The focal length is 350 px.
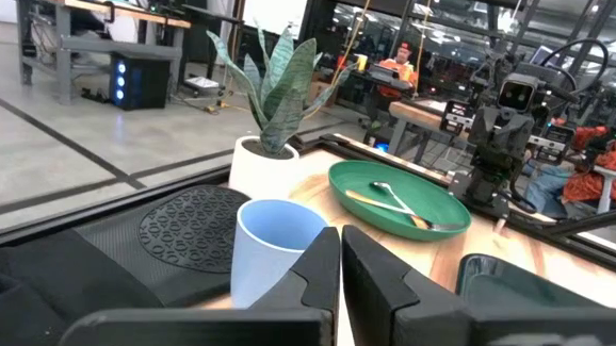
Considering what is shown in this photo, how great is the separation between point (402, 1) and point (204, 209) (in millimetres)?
4064

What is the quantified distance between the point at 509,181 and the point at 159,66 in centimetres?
349.9

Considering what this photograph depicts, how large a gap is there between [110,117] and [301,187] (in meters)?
3.025

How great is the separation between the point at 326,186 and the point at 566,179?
2.703 m

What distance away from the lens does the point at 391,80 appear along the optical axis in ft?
13.589

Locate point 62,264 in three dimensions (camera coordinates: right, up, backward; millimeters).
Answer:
(-206, -77, -283)

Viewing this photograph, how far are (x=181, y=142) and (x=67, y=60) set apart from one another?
123.1cm

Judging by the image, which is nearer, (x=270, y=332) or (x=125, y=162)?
(x=270, y=332)

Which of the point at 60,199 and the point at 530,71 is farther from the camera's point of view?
the point at 60,199

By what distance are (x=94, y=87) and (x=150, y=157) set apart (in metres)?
1.622

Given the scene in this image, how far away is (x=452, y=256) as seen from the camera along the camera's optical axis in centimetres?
50.4

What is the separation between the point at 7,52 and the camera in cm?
391.3

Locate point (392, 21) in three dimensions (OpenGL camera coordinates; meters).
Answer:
(0.977, 1.746, -4.013)

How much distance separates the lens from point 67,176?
198.0cm

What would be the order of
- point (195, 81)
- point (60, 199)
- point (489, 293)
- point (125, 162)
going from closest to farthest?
point (489, 293) < point (60, 199) < point (125, 162) < point (195, 81)

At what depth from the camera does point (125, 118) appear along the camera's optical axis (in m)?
3.085

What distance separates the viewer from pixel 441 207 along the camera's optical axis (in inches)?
24.21

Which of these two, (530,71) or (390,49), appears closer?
(530,71)

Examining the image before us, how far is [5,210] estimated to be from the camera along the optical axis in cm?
157.7

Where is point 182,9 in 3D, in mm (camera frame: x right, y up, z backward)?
(-1357, 1777, -3751)

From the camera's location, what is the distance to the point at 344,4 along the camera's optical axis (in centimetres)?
413.7

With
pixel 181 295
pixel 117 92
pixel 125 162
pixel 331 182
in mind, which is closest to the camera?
pixel 181 295

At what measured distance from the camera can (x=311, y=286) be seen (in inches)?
2.57
